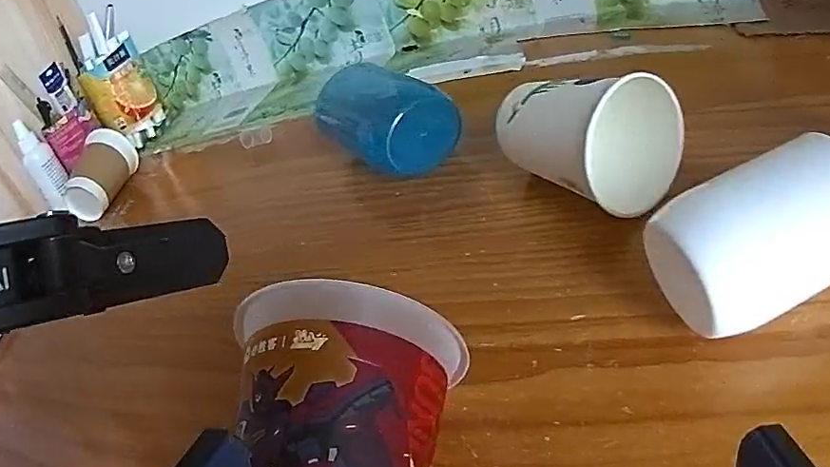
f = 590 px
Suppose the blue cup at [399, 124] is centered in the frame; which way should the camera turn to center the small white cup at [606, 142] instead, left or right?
Right
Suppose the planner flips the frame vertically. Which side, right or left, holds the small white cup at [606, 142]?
Right
